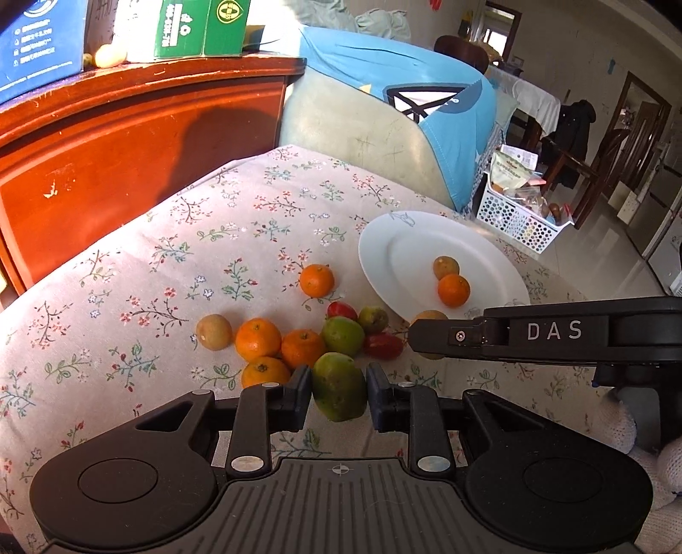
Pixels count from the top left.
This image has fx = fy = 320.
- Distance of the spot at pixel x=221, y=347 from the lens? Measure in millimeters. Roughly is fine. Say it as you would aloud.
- two hundred thirteen millimetres
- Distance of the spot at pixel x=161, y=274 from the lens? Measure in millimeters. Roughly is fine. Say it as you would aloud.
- two hundred fifty-seven millimetres
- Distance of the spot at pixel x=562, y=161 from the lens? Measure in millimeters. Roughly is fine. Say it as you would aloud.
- one thousand five hundred forty-one millimetres
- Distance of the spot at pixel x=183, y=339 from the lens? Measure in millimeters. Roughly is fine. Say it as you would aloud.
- two hundred nineteen millimetres
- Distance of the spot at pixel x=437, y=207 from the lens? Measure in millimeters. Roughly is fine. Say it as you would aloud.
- four hundred thirty-nine millimetres
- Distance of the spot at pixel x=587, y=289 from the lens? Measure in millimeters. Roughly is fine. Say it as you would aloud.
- one thousand one hundred forty-one millimetres
